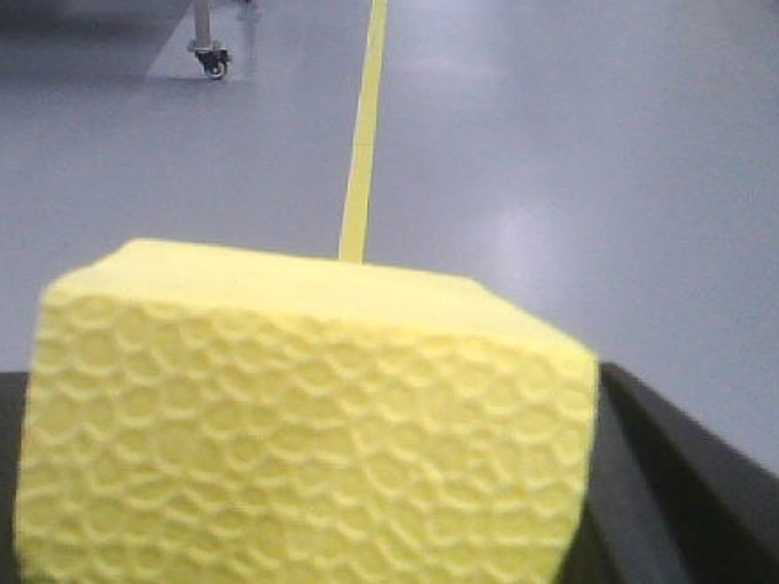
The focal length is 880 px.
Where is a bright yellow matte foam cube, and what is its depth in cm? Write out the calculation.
Pixel: (281, 448)
Opposite edges: (23, 441), (590, 441)
Apparent span = 590 - 23 = 567 px
Physical span: about 5.1 cm
Depth = focal length * physical span / apparent span = 880 * 5.1 / 567 = 7.9 cm
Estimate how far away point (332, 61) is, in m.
2.782
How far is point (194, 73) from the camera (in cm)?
270.4
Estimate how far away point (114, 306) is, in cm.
7.6
